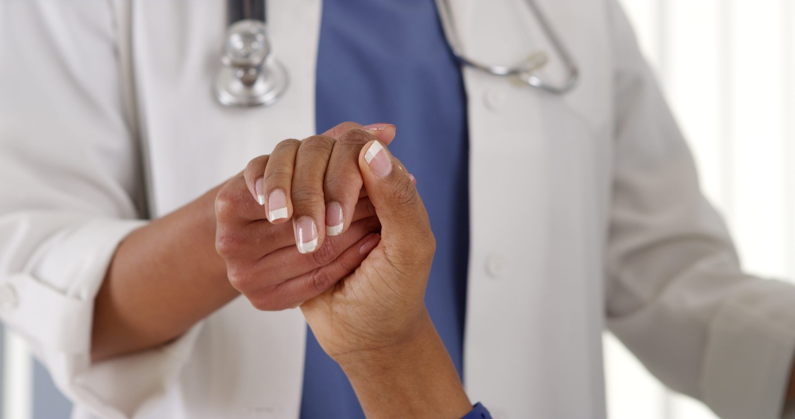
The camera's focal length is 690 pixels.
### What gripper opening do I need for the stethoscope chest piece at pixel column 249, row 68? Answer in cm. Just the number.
5.1

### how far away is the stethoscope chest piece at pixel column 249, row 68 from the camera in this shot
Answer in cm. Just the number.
52.8

